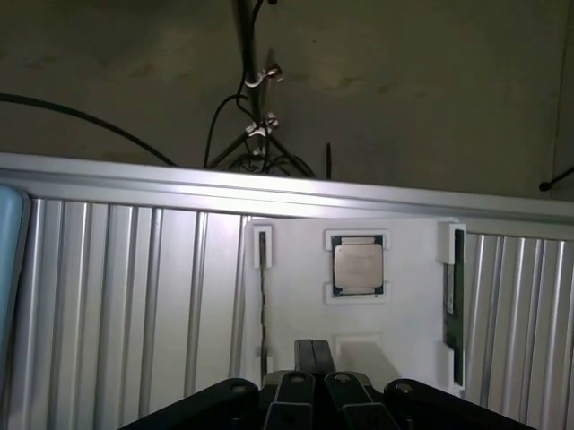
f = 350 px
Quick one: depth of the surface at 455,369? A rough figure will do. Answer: Approximately 30 cm.
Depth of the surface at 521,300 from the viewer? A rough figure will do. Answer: Approximately 33 cm.
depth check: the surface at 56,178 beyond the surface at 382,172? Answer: No.
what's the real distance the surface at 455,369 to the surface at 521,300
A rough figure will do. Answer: Approximately 10 cm.
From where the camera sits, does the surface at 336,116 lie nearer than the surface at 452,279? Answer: No.
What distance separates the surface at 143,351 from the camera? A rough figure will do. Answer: Approximately 32 cm.
